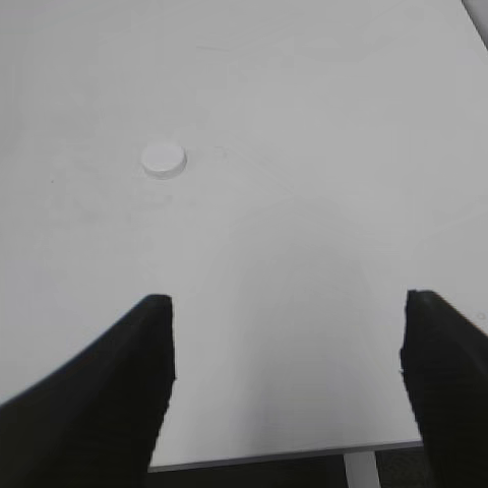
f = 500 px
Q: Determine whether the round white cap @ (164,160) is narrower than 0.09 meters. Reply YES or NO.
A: YES
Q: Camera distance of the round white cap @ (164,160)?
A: 43.7 centimeters.
